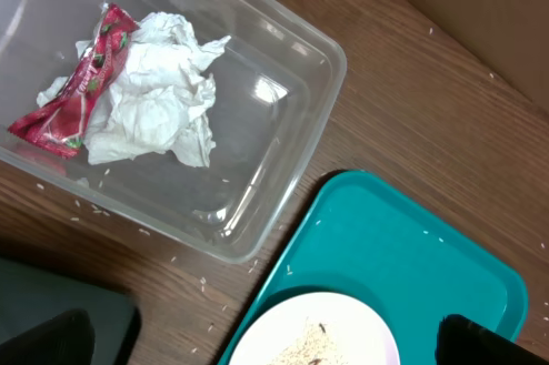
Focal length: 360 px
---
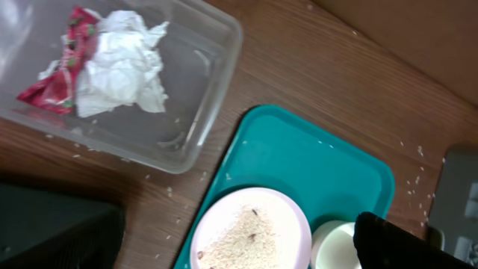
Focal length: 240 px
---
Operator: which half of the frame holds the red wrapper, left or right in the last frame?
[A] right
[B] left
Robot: [B]
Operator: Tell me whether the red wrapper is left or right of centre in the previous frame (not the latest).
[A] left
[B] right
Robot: [A]
